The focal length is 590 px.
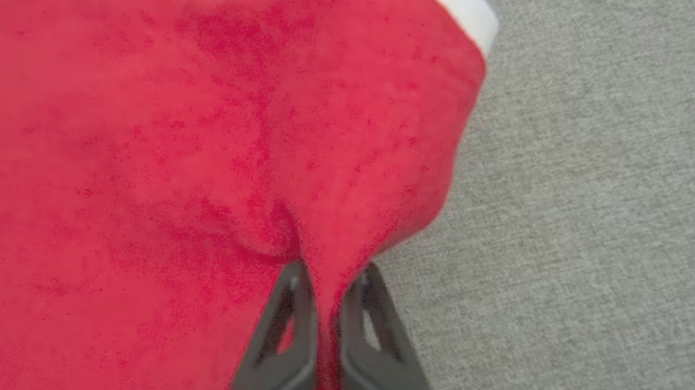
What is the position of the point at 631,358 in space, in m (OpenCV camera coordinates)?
(0.070, 0.040, 0.149)

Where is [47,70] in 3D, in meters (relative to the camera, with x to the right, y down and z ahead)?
(-0.086, -0.036, 0.167)

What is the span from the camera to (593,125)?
184 millimetres

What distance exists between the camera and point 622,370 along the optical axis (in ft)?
0.48

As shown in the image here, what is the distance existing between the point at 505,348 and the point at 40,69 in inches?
5.90

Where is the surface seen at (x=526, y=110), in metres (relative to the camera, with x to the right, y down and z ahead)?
(0.055, -0.026, 0.186)

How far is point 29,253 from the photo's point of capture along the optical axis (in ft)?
0.49

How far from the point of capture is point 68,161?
159 mm

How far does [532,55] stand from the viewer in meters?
0.20

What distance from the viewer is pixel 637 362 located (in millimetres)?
148

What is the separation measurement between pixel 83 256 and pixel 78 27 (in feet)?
0.22

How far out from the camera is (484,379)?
0.478ft

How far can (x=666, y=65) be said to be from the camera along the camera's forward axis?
0.644 ft

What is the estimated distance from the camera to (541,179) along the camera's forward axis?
0.570 feet

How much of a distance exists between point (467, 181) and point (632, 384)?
6.7 cm
